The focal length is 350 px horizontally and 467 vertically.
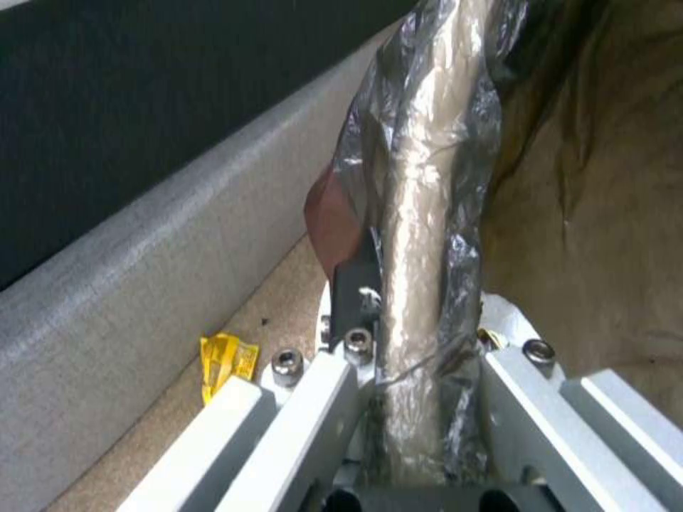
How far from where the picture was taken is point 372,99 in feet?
0.450

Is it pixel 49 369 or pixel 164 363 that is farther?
pixel 164 363

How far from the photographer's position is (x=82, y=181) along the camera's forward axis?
25.2 centimetres

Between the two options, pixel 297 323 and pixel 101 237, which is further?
pixel 297 323

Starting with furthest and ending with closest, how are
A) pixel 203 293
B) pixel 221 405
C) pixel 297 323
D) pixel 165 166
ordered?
pixel 297 323 → pixel 203 293 → pixel 165 166 → pixel 221 405

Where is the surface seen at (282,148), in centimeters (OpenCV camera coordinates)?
(-6.0, -8.5, 35.6)

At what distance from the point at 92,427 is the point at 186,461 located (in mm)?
370

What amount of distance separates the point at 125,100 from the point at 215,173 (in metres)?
0.084

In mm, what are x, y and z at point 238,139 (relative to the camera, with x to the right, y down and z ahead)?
(-96, -85, 325)

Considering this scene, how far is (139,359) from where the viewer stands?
0.350 metres

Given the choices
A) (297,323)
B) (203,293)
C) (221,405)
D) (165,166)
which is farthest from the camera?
(297,323)

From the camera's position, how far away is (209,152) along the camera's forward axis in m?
0.315

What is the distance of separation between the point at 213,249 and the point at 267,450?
12.05 inches

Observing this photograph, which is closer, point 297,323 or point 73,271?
point 73,271

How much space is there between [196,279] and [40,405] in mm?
145

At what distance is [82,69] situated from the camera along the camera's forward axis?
216mm

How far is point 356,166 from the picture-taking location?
15.2 centimetres

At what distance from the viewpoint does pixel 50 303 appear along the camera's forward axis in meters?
0.260

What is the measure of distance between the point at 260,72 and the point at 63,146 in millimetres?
158

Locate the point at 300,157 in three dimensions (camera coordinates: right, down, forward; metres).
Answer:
(-0.044, -0.085, 0.387)

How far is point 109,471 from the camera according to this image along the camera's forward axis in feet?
1.282

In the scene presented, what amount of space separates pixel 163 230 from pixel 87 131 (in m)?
0.078

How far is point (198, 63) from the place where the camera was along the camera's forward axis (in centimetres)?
26.9
